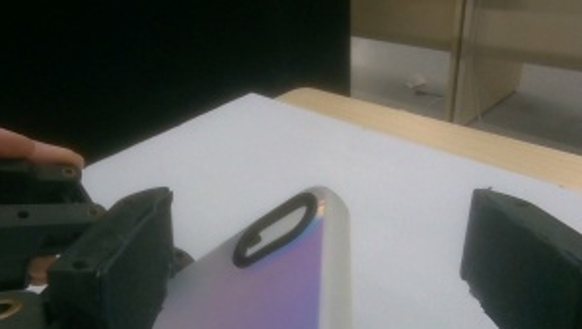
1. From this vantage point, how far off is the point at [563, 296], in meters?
0.071 m
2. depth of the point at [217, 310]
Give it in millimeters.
118 mm
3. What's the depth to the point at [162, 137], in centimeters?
49.9 cm
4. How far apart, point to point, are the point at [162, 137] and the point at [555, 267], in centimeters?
47.3 cm
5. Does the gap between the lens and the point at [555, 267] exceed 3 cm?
yep
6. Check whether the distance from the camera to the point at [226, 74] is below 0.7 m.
nope
